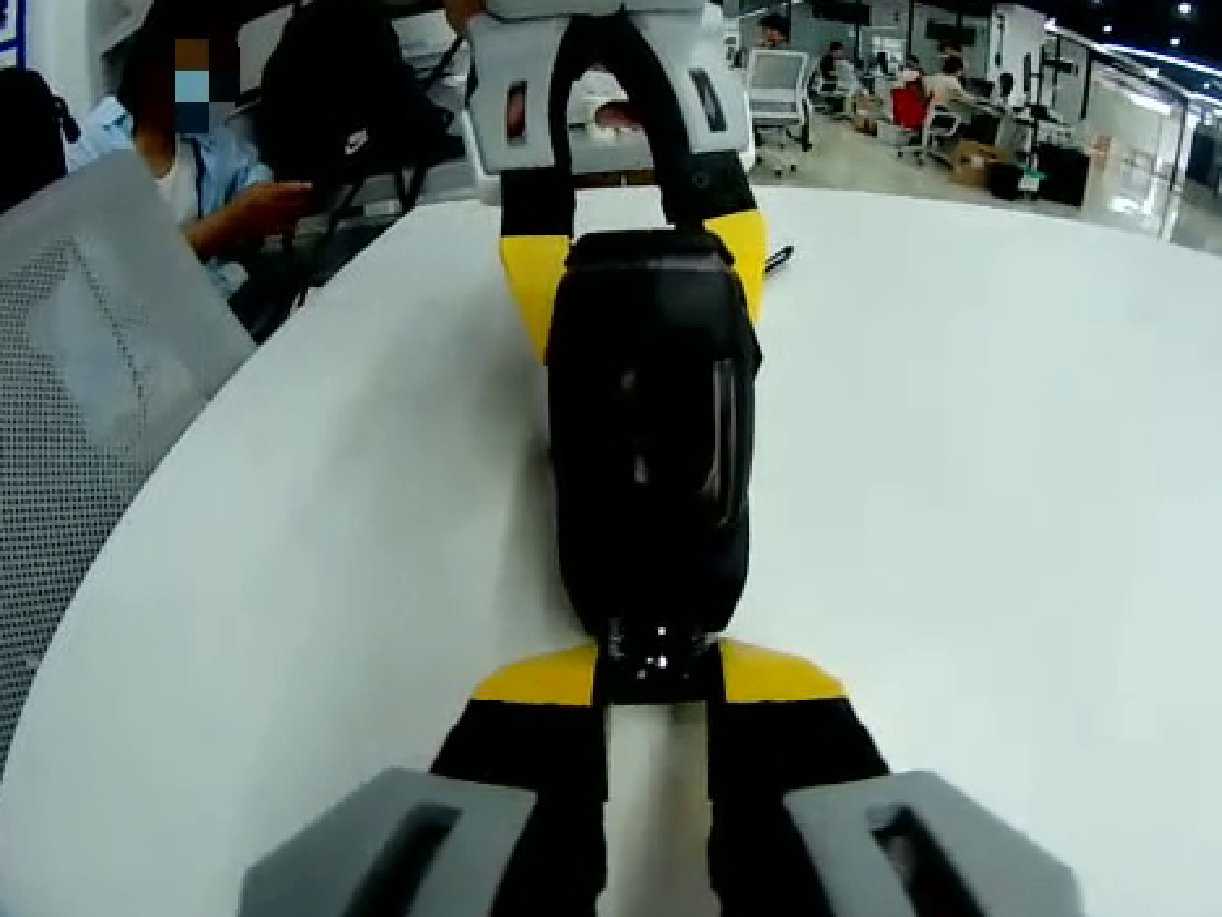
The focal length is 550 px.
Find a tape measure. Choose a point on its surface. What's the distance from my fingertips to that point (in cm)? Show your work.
Where the fingertips would meet: at (683, 634), depth ≈ 12.5 cm
Tape measure: at (648, 434), depth ≈ 10.8 cm
Forward = object depth − fingertip depth = 10.8 − 12.5 = -1.7 cm
Right of the fingertips ≈ -0.8 cm
Down from the fingertips ≈ -5.1 cm
Total distance = √(forward² + right² + down²) = √((-1.7)² + (-0.8)² + (-5.1)²) = 5.4 cm
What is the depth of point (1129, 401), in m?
0.218
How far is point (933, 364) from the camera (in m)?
0.245
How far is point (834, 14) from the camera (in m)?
4.669
